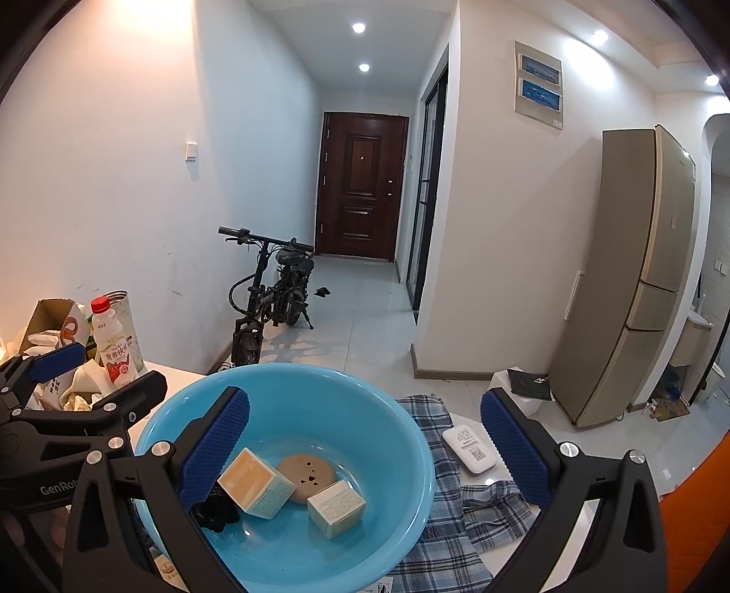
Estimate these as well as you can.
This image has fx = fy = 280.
**Question:** How far do you reckon point (x=200, y=268) is from point (x=268, y=123)? [m] A rough figure will do.
**Answer:** 1.3

**Question:** From point (x=446, y=288), how far is point (x=370, y=242)? [m] A rough figure will do.
**Answer:** 2.6

**Question:** Which is nearer to the camera, would you say: point (x=370, y=242) or point (x=253, y=92)?
**Answer:** point (x=253, y=92)

